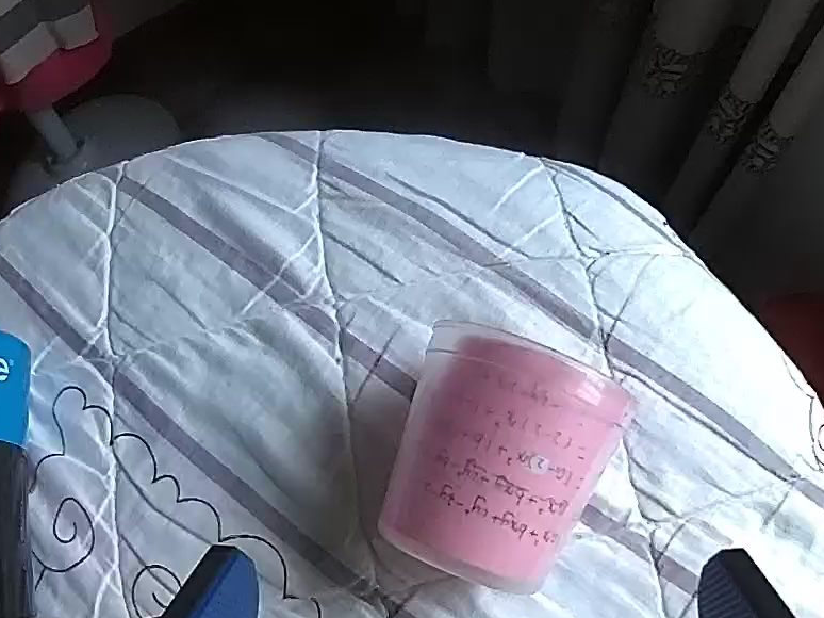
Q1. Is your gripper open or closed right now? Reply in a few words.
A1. It's open.

Q2. Looking at the pink cup at 498,456, how wide is it? Reply in plain English.
A2. My estimate is 59 mm.

Q3. what is distance of the pink cup at 498,456 to the camera
Reply in plain English.
A3. Estimated at 180 mm.

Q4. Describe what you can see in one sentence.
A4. A translucent cup with pink paper covered in handwriting inside it lies on a round surface covered by a pale quilted cloth with greyish stripes, with curtains in the dark background.

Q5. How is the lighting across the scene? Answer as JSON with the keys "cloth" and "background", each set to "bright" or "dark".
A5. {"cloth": "bright", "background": "dark"}

